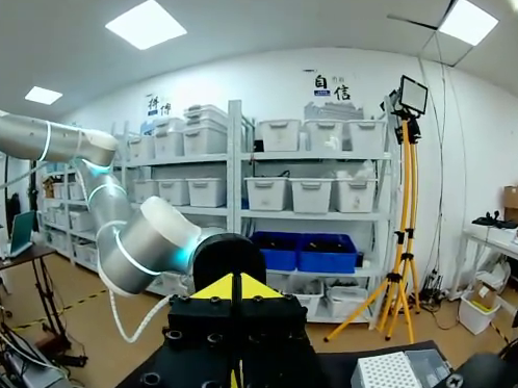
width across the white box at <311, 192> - 25 centimetres.
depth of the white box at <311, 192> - 137 centimetres.
